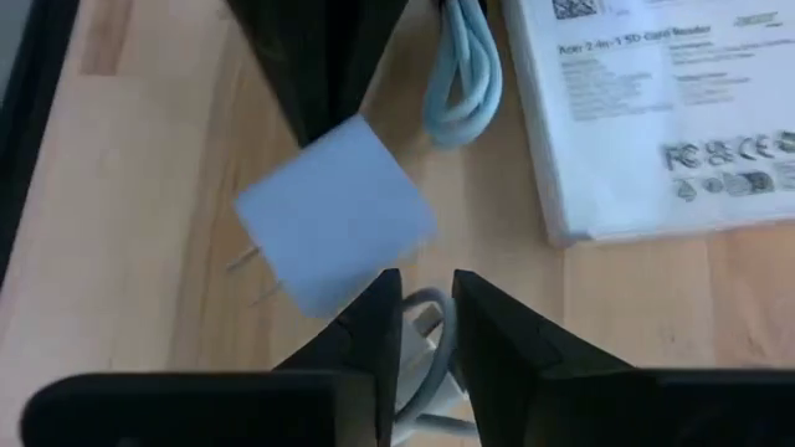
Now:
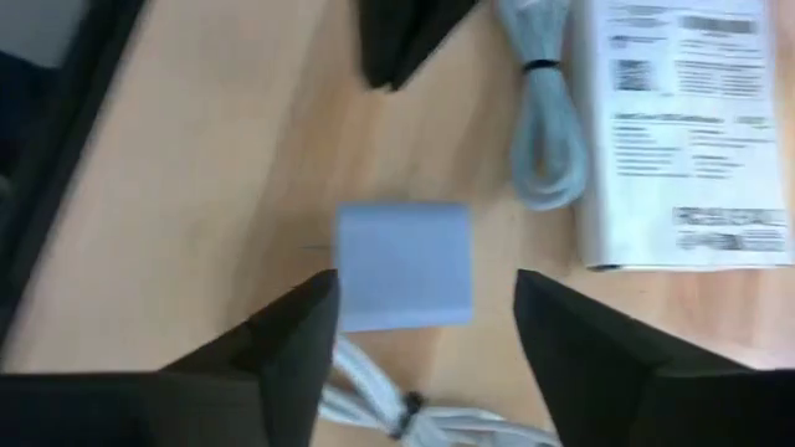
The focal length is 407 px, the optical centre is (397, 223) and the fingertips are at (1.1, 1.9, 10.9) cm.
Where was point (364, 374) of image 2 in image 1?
out of view
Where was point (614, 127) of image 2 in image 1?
[561, 63]
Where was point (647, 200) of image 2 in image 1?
[617, 146]
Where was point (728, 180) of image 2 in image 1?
[737, 104]
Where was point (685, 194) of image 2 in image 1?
[671, 129]
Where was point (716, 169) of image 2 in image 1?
[713, 90]
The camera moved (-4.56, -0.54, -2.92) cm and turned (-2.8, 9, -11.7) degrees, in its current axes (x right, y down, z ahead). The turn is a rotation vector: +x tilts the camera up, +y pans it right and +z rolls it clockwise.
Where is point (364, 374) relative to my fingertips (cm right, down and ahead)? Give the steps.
Same point in image 1: out of view, so can't triangulate
Depth ~ 12.8 cm
Right of the camera = (x - centre x) * depth / focal length = (364 - 397) * 12.8 / 407 = -1.0 cm
Down from the camera = (y - centre y) * depth / focal length = (374 - 223) * 12.8 / 407 = 4.7 cm
Offset = (right, down, depth) - fingertips = (-1.0, 4.7, 12.8) - (1.1, 1.9, 10.9) = (-2.1, 2.8, 1.9) cm
Between the fingers? no
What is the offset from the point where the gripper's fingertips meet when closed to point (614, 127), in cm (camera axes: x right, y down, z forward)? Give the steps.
Same point in image 1: (561, 63)
Lens distortion: small
Corrected for the turn = (561, 63) rotated by (2.8, -9, 11.7) degrees = (522, 78)
Parallax in x = 522 - 614 = -92 px
Pixels from centre = 522 - 397 = 125 px
Depth = (focal length * move right - pixels from centre * move ahead) / parallax = (407 * (-4.56) - 125 * (-2.92)) / (-92) = (-1855.92 - (-365)) / (-92) = -1490.92 / (-92) = 16.2 cm
Right of the camera = (x - centre x) * depth / focal length = (614 - 397) * 16.2 / 407 = 8.6 cm
Down from the camera = (y - centre y) * depth / focal length = (127 - 223) * 16.2 / 407 = -3.8 cm
Offset = (right, down, depth) - fingertips = (8.6, -3.8, 16.2) - (1.1, 1.9, 10.9) = (7.5, -5.7, 5.3) cm
Between the fingers? no
